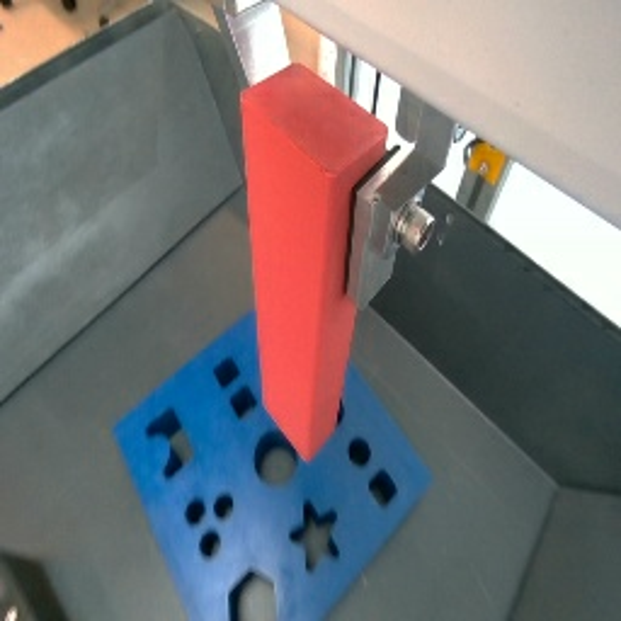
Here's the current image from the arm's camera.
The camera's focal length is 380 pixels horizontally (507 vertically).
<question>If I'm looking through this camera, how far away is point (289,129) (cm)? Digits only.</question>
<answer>11.3</answer>
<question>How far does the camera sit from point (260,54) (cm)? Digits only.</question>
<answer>12.9</answer>
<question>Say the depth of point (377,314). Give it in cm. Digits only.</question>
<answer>49.8</answer>
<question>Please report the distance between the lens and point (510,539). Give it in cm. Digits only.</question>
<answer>38.7</answer>
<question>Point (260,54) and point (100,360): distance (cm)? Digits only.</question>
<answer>42.8</answer>
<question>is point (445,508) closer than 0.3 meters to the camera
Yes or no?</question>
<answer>no</answer>
